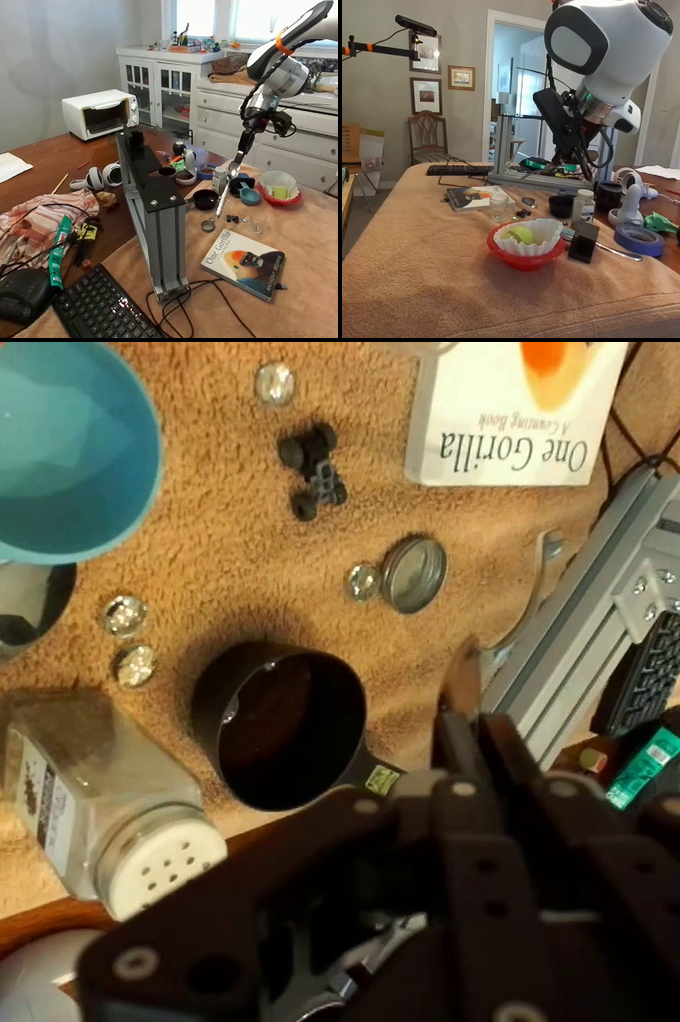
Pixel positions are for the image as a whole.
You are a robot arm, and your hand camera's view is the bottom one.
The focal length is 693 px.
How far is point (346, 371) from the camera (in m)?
0.309
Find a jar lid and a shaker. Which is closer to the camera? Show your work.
Jar lid: pixel (414, 574), depth ≈ 38.3 cm
Shaker: pixel (112, 805), depth ≈ 21.6 cm
Compare the depths: 21.6 < 38.3
Closer: shaker
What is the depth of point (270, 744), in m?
0.366
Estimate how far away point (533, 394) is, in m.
0.381
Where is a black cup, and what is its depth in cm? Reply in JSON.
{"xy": [291, 729], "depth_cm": 37.3}
